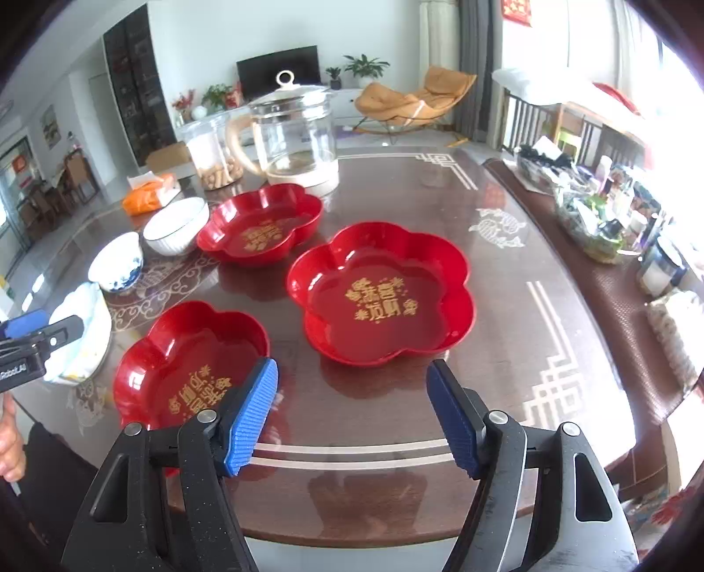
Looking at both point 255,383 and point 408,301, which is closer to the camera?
point 255,383

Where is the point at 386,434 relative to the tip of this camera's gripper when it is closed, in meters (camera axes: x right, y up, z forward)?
(0.030, -0.078, 0.066)

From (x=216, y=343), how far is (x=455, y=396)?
9.50 inches

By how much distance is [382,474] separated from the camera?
0.173 m

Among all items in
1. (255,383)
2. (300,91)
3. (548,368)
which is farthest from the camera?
(300,91)

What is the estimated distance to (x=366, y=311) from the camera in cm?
27.1

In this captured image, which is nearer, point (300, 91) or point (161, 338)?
point (161, 338)

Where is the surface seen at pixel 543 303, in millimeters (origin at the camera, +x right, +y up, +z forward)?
(232, -14, 262)

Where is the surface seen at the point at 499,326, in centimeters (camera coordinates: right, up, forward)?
(15.7, -3.7, 25.0)

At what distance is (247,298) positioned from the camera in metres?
0.302

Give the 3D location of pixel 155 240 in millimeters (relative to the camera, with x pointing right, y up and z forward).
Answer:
(-272, 71, 308)

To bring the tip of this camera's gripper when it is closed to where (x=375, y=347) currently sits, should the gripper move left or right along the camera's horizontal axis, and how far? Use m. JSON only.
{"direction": "right", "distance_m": 0.024}

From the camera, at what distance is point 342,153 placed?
0.579 meters

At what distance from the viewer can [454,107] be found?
6.575 ft

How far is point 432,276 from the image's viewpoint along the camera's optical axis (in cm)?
29.1

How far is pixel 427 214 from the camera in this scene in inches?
15.29

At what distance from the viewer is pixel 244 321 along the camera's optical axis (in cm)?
23.4

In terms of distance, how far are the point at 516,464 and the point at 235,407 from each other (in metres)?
0.086

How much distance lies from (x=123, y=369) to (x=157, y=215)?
27.5 cm

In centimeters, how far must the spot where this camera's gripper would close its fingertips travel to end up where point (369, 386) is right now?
10.6

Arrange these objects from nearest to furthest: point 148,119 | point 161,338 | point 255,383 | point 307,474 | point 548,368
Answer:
point 255,383
point 307,474
point 548,368
point 161,338
point 148,119

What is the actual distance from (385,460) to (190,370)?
0.201m

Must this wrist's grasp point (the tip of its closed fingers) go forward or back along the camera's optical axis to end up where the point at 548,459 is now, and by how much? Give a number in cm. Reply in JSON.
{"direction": "back", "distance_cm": 7.3}

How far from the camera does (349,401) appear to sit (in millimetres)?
216

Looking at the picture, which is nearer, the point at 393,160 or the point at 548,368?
the point at 548,368

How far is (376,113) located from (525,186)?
4.739ft

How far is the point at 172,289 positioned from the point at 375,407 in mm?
310
